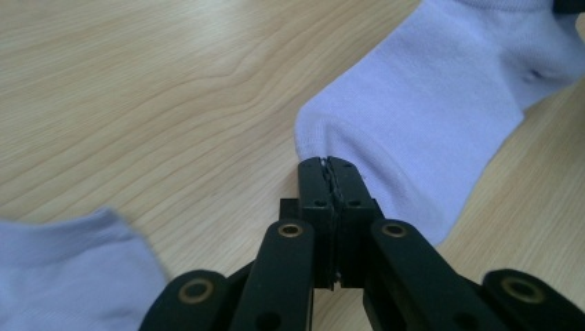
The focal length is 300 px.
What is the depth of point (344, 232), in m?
0.08
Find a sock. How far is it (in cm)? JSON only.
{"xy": [415, 116], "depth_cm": 14.3}
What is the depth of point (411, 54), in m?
0.15
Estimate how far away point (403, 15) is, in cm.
23.7
